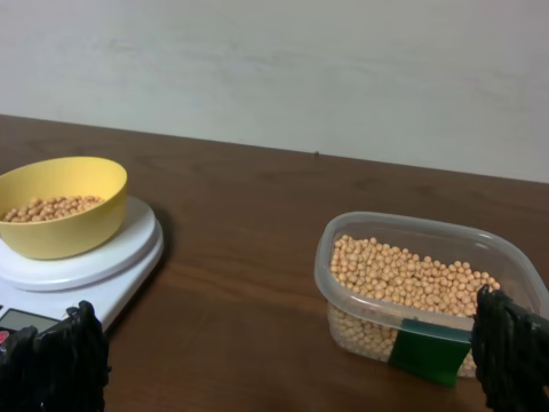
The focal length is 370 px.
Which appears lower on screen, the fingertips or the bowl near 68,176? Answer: The fingertips.
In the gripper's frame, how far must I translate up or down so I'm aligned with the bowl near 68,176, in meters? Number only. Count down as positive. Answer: 0.055
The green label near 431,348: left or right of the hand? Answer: right
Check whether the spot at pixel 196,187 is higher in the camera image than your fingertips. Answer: Yes.
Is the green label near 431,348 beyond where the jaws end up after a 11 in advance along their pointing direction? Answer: No.
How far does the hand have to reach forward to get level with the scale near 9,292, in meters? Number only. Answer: 0.166
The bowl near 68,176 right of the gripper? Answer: No.
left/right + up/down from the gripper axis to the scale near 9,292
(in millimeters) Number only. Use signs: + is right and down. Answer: -218, 116
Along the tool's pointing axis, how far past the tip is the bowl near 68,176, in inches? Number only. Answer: 10.6
